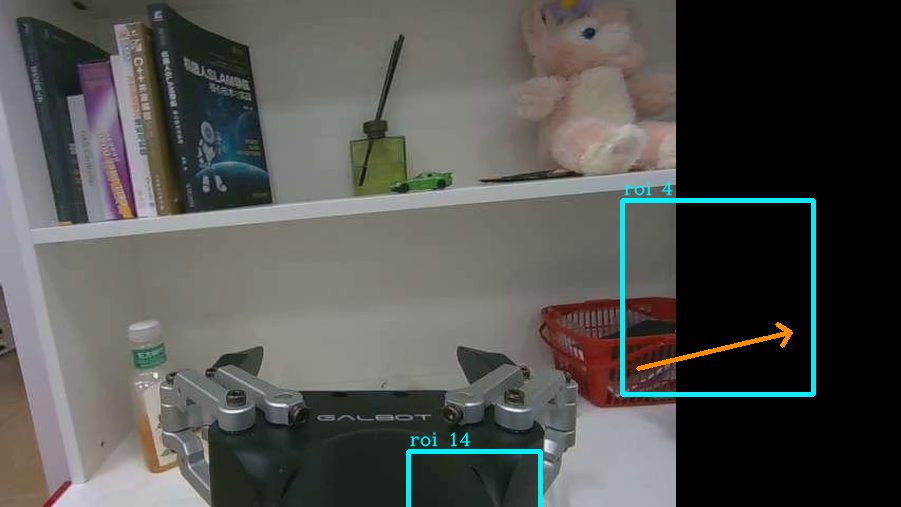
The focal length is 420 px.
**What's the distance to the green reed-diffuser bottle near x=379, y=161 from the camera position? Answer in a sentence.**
The green reed-diffuser bottle near x=379, y=161 sits about 67.4 cm away.

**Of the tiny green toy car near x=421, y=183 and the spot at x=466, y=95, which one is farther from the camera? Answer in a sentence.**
The spot at x=466, y=95 is farther.

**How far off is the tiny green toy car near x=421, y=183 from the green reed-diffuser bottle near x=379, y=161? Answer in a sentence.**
I'd say 15.0 cm.

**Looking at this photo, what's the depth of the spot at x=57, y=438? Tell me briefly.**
Roughly 79.8 cm from the viewpoint.

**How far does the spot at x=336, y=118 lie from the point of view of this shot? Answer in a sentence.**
The camera is 69.8 cm from the spot at x=336, y=118.

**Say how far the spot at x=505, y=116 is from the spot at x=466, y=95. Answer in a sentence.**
My estimate is 7.5 cm.

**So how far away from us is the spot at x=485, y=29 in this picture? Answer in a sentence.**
The camera is 67.1 cm from the spot at x=485, y=29.

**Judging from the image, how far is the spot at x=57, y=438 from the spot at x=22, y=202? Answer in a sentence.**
It's about 54.2 cm.

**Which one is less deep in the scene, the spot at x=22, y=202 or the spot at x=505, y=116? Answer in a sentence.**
Pretty sure it's the spot at x=22, y=202.

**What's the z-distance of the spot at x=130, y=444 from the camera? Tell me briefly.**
About 63.5 cm from the camera.

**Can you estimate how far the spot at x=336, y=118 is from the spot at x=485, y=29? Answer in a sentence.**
It's about 28.0 cm.

